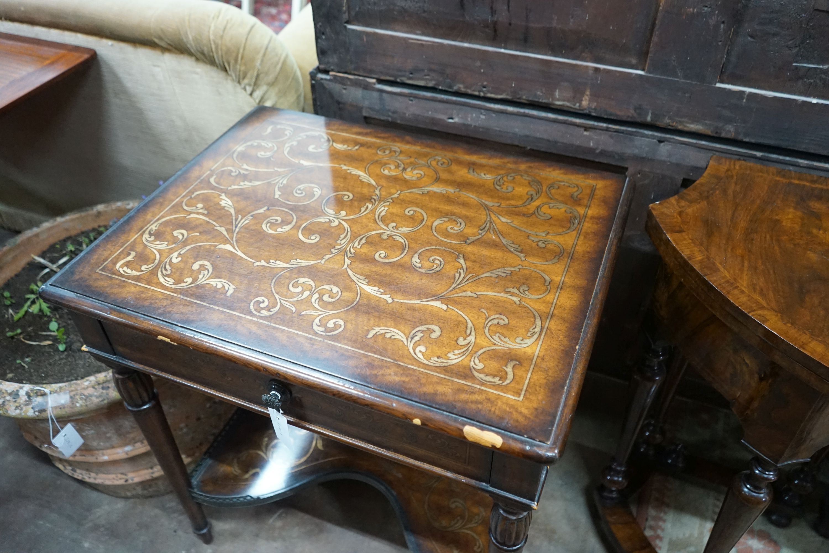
<question>depth check: point (165, 359) beyond the turned wooden leg at (160, 440)?
1) No 2) Yes</question>
<answer>1) No</answer>
<question>depth check: point (16, 393) beyond point (327, 324)?
1) No 2) Yes</question>
<answer>2) Yes</answer>
<question>depth check: the carved wooden edge at (298, 375) beyond point (531, 115)?
1) No 2) Yes</question>
<answer>1) No</answer>
<question>What depth would a depth sensor at the camera report for the drawer front?
1) 59 centimeters 2) 33 centimeters 3) 103 centimeters 4) 180 centimeters</question>
<answer>3) 103 centimeters</answer>
<question>Measure the straight-line distance from the carved wooden edge at (298, 375) to the drawer front at (305, 402).
1) 36 centimeters 2) 22 centimeters 3) 13 centimeters 4) 8 centimeters</question>
<answer>4) 8 centimeters</answer>
